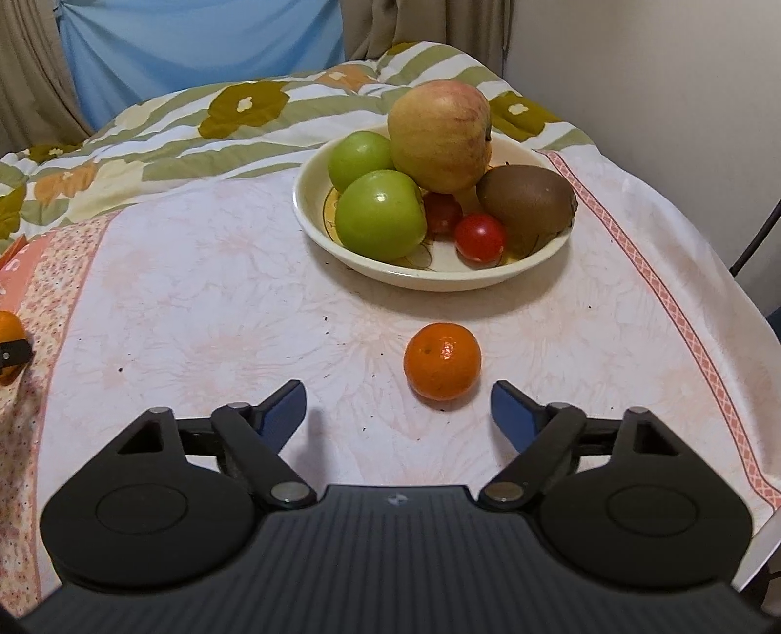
Question: Should the small orange at pixel (x=441, y=362) go down or up in the frame in order to reach the kiwi?
Answer: up

Question: To reach the cream bowl at pixel (x=390, y=272), which way would the kiwi need to slide across the image, right or left?
Answer: left

Question: Is the small orange at pixel (x=441, y=362) less than 0.08 m wide? (Y/N)
Answer: Y

Question: vertically in the picture, does the small orange at pixel (x=441, y=362) go down or up to reach the large yellow-red apple?
Answer: up

